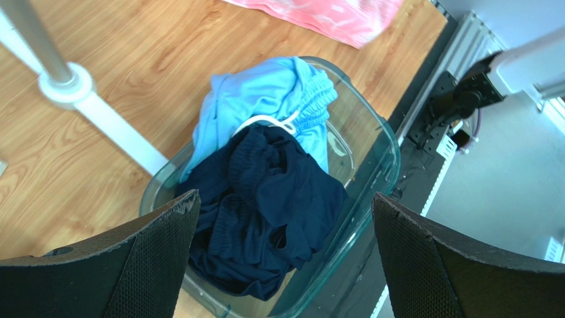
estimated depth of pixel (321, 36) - 0.554m
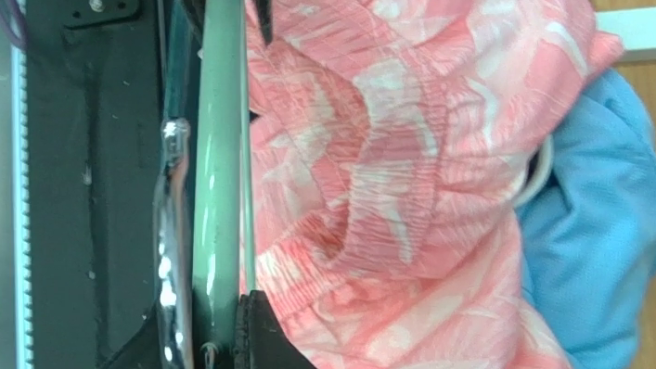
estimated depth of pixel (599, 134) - 0.341m
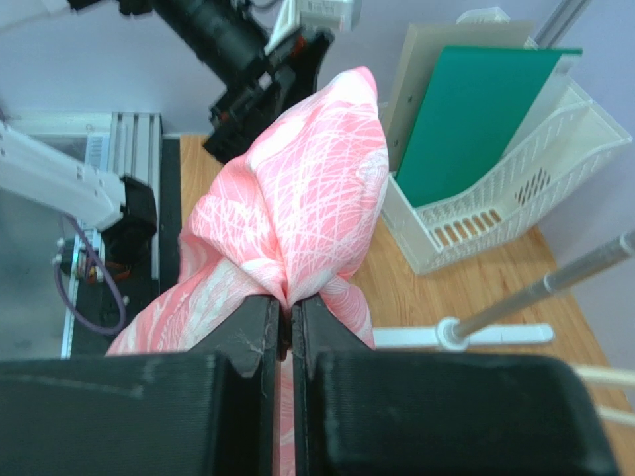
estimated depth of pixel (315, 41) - 0.379m
